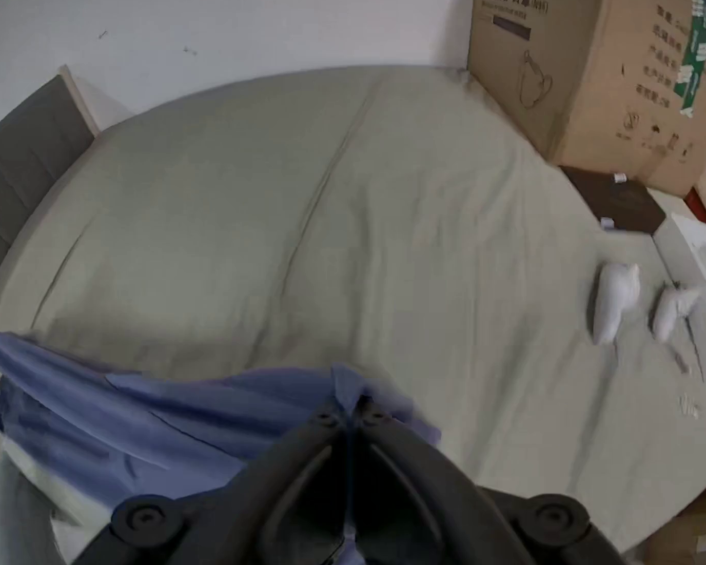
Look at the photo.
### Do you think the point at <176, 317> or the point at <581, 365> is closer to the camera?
point at <581, 365>

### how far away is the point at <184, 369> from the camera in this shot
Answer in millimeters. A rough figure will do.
241

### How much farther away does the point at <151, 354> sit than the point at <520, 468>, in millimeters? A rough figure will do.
71

